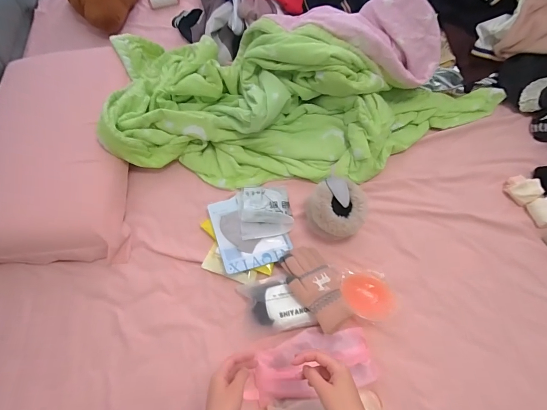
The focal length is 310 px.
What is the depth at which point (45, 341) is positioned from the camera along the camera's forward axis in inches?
29.24

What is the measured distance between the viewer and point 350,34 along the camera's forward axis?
0.814 m

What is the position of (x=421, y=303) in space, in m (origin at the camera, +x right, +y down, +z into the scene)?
(0.351, 0.233, 0.735)

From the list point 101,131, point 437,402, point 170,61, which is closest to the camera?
point 437,402

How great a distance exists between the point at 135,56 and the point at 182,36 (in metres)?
0.209

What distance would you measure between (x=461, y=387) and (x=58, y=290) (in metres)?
0.966

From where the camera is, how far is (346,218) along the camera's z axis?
0.719 meters

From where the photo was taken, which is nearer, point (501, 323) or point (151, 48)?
point (501, 323)

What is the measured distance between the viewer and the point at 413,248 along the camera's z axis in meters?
0.792

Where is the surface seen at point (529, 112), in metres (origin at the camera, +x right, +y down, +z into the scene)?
(0.751, -0.272, 0.910)

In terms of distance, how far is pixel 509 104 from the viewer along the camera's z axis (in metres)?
0.931

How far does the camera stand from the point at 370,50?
846 millimetres

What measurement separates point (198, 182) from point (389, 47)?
2.077 feet

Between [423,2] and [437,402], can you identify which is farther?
[423,2]

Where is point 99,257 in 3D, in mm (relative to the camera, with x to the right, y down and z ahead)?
(-449, 134, 796)

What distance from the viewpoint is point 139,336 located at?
2.433 feet

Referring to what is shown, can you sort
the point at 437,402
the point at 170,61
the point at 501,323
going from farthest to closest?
the point at 170,61, the point at 501,323, the point at 437,402

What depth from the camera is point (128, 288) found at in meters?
0.784

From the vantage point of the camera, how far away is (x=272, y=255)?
0.762 m

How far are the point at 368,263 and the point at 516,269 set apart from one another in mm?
353

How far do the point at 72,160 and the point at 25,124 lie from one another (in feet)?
0.533

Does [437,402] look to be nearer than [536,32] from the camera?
Yes

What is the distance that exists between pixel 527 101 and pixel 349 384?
952mm
